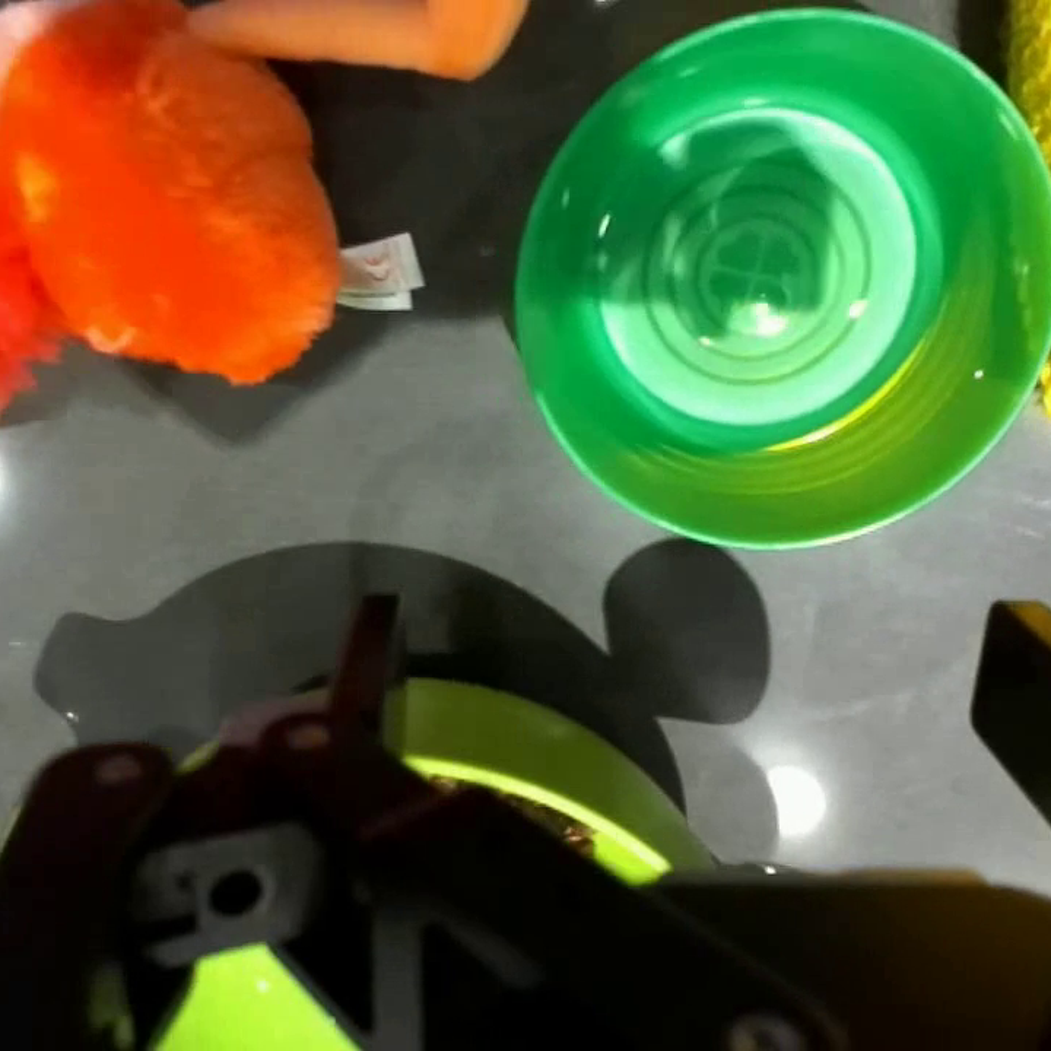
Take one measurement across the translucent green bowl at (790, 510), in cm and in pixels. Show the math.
Real size ≈ 12.1 cm
Opposite edges: (531, 389), (1045, 169)
Size in pixels = √((1045 − 531)² + (389 − 169)²) = 559 px
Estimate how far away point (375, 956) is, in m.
0.10
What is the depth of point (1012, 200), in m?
0.24
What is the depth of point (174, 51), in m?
0.23
